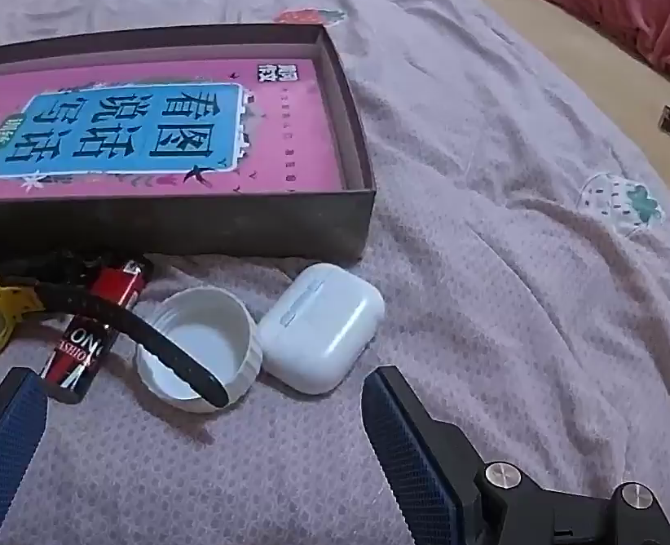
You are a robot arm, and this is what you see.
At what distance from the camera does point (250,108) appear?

328 mm

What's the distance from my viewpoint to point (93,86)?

340 mm

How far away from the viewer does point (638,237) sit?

286 mm

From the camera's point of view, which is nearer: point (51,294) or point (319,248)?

Point (51,294)

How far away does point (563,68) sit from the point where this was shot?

480 mm

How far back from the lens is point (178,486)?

163 mm

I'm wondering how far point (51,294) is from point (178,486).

99 mm

